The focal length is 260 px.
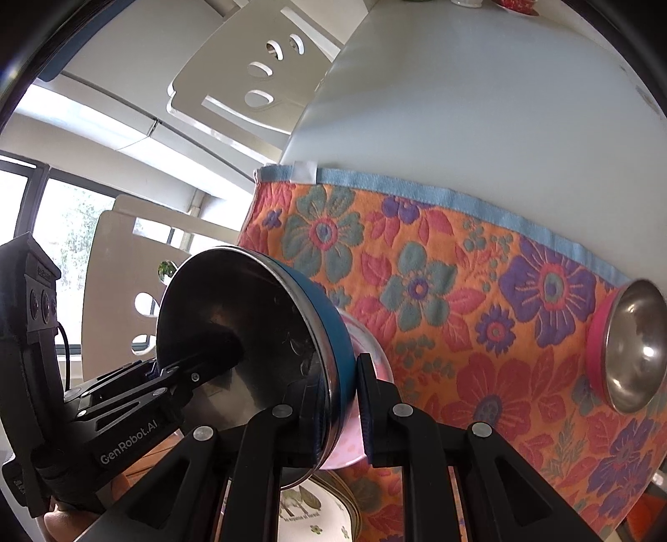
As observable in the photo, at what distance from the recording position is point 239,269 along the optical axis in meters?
0.15

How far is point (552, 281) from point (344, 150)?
11.47 inches

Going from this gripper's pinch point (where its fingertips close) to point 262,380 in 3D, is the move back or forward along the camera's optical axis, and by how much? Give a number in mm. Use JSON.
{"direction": "forward", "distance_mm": 36}

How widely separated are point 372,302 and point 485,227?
0.483 feet

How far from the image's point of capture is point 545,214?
197mm

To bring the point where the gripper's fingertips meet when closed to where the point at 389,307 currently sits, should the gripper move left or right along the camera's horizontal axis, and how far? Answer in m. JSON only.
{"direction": "right", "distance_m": 0.054}

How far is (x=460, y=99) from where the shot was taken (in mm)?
237

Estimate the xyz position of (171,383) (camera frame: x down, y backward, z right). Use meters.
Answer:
(0.048, -0.110, -0.087)

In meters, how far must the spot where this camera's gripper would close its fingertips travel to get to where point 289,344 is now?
0.05

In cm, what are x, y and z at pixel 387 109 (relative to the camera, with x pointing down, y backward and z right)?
(-24.6, -27.6, 6.9)

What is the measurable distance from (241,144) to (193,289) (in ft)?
1.01

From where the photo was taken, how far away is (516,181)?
0.21 meters

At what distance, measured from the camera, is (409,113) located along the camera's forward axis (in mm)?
263

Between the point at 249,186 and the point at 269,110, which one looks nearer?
the point at 269,110

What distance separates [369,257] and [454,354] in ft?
0.44

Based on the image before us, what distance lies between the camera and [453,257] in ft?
0.79

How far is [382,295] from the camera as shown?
0.26 meters

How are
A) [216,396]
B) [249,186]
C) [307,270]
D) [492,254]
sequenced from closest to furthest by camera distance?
[216,396] < [492,254] < [307,270] < [249,186]

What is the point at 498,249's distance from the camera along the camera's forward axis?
0.738ft

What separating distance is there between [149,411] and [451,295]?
25.8 cm

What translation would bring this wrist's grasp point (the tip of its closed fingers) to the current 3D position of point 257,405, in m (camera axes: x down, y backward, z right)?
(0.041, -0.030, -0.055)

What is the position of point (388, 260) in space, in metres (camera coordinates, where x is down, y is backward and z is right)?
(-0.034, -0.264, 0.055)

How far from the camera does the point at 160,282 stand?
13.41 inches

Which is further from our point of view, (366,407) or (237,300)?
(237,300)

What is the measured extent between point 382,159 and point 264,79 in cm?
28.7

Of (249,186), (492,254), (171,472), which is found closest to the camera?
(171,472)
